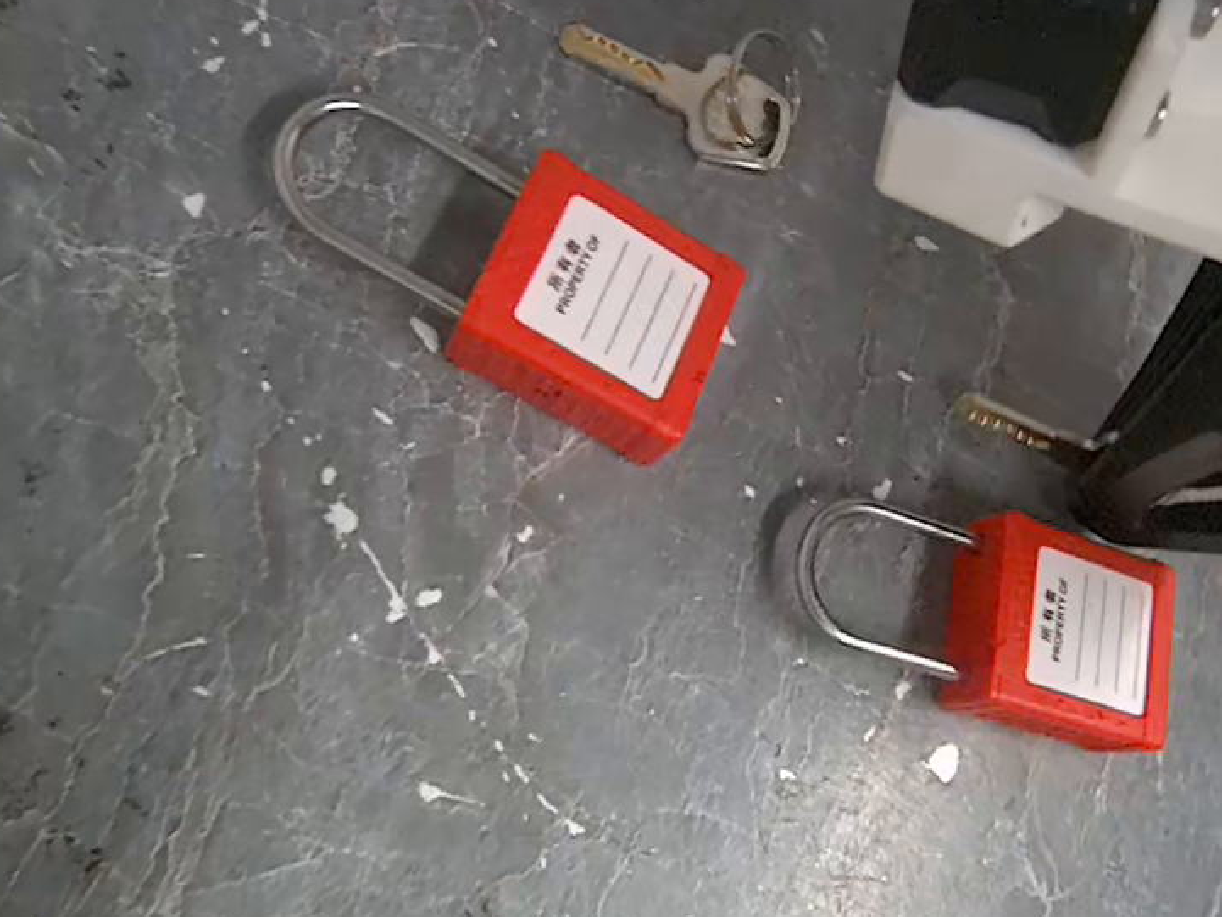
Operator: If you cropped rows off the top of the photo one at a time, which of the red padlock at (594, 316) or the silver key at (729, 104) would disappear first?
Robot: The silver key.
Operator: Which is safer from a crop that removes the top part of the photo, the silver key at (729, 104) or the red padlock?
Robot: The red padlock.
